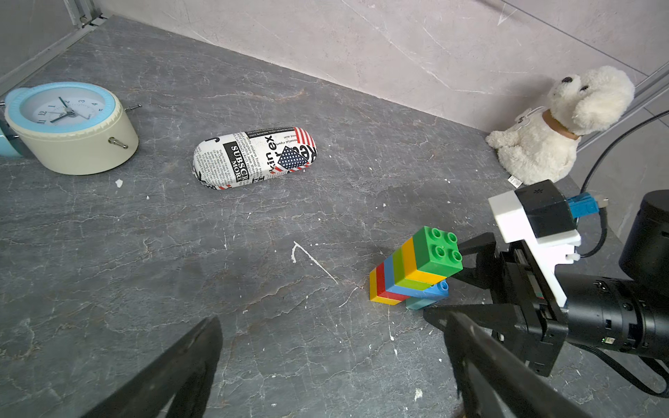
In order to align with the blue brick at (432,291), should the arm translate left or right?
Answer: I'm going with right.
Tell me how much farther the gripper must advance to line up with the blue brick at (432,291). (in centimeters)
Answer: I'd say 11.2 cm.
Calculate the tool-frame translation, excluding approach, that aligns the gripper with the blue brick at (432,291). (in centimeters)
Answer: The gripper should go 10.1 cm to the right and 9.9 cm down.
